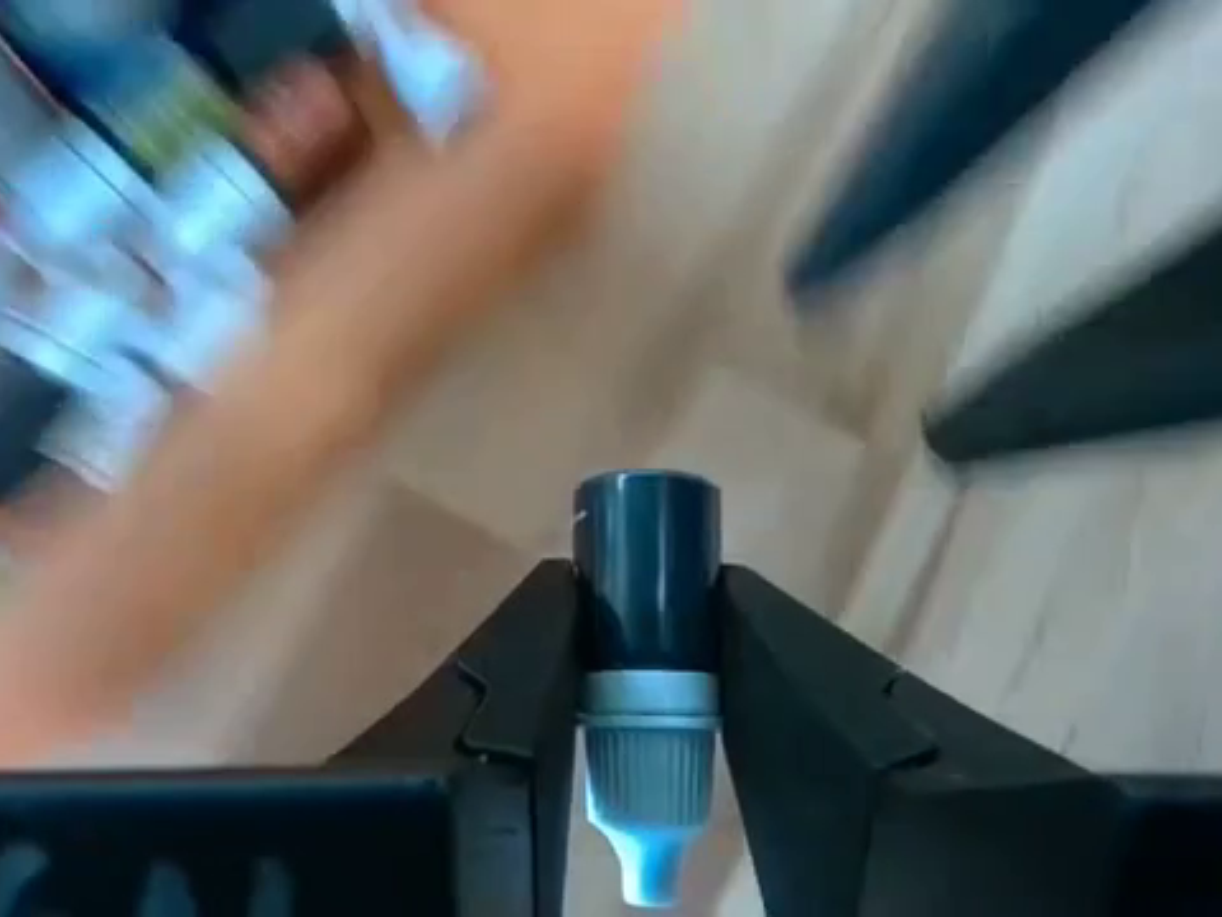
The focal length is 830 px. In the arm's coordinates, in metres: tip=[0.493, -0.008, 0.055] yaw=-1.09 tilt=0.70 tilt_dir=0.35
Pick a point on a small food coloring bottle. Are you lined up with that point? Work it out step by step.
Small food coloring bottle: pixel (650, 566)
Spot straight below the gripper: (662, 610)
Error right in the picture ≈ -0.004 m
Error up in the picture ≈ 0.002 m
Picture right, in the arm's axes = (cos(yaw), sin(yaw)) = (cos(-1.09), sin(-1.09)) = (0.462, -0.887)
Picture up, in the arm's axes = (-sin(yaw), cos(yaw)) = (0.887, 0.462)
Move = error right × picture right + error up × picture up = -0.004 × (0.462, -0.887) + 0.002 × (0.887, 0.462) = (0.000, 0.004) m
Goal = tip + move = (0.493, -0.008) + (0.000, 0.004) = (0.493, -0.004) m
Distance to move = √(0.000² + 0.004²) = 0.004 m
Lined up (within 0.02 m)? 0.004 < 0.02, so yes
